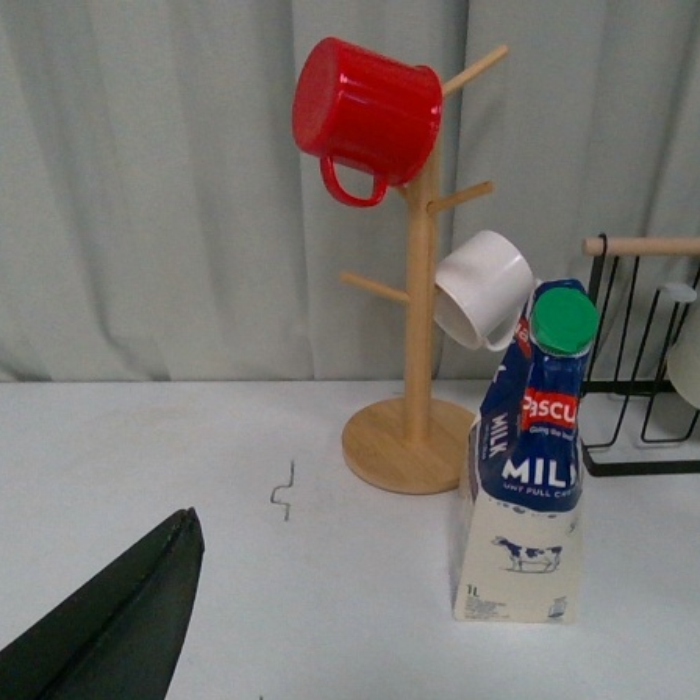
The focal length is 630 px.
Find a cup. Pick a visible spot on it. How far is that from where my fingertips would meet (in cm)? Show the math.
Where the fingertips would meet: pixel (443, 515), depth ≈ 10.2 cm
Cup: pixel (366, 110), depth ≈ 35.3 cm
Forward = object depth - fingertip depth = 35.3 - 10.2 = 25.1 cm
Right of the fingertips ≈ -2.2 cm
Down from the fingertips ≈ -17.7 cm
Total distance = √(forward² + right² + down²) = √(25.1² + (-2.2)² + (-17.7)²) = 30.8 cm
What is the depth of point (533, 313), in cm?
29.2
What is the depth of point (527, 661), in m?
0.365
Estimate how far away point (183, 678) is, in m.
0.355
